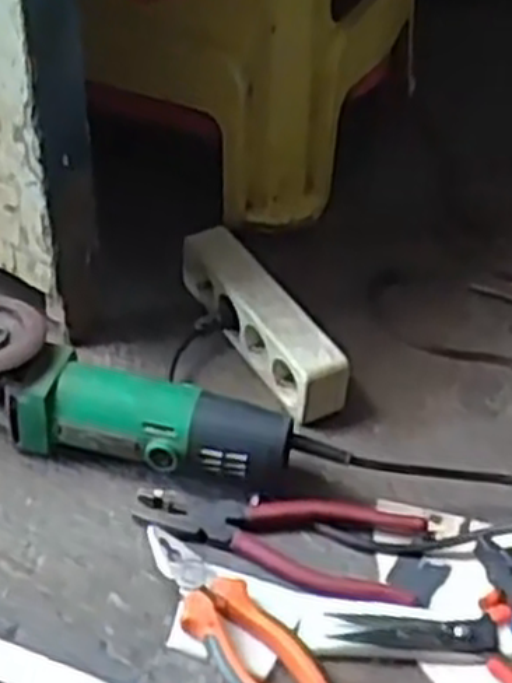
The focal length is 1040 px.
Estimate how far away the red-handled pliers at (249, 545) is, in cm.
70.5
